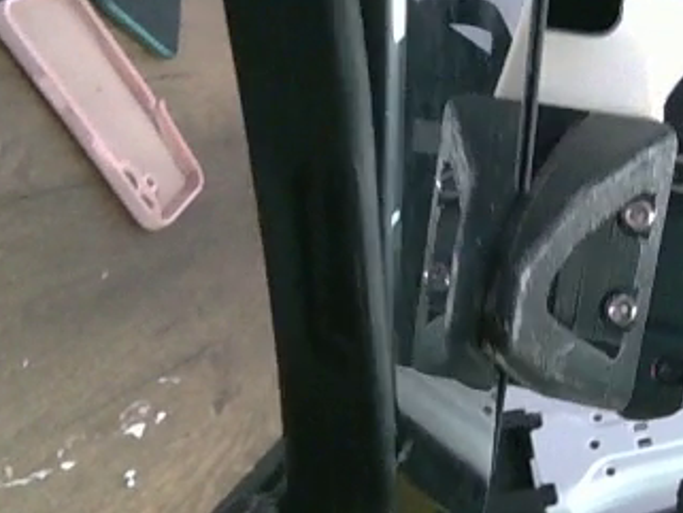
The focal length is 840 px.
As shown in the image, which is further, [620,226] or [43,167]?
[43,167]

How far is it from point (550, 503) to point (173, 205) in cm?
30.0

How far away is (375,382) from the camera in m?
0.082

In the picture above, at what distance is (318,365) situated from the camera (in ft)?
0.267

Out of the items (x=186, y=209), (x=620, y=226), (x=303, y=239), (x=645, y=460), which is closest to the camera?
(x=303, y=239)

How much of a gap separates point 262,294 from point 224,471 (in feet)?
0.469

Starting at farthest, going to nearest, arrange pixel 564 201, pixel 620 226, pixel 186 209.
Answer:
pixel 186 209 > pixel 620 226 > pixel 564 201

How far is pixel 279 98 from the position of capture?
73mm

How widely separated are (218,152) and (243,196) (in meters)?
0.037

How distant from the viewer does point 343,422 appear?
0.083m

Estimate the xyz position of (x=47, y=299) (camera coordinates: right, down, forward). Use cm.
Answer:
(-14.4, 2.1, 44.5)

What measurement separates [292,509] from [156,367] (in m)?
0.416

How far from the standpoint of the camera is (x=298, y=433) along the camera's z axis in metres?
0.085

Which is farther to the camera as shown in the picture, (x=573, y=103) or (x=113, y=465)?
(x=113, y=465)

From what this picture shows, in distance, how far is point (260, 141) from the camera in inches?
2.95

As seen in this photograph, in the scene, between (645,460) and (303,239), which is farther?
(645,460)

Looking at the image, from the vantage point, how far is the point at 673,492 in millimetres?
478

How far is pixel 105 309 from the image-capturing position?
475 millimetres

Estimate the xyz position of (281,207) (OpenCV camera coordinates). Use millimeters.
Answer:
(-5, -4, 77)

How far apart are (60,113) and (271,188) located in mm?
457

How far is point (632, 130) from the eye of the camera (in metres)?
0.168

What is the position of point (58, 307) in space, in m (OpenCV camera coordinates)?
(-0.141, 0.025, 0.449)

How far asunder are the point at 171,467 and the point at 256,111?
42.6 centimetres
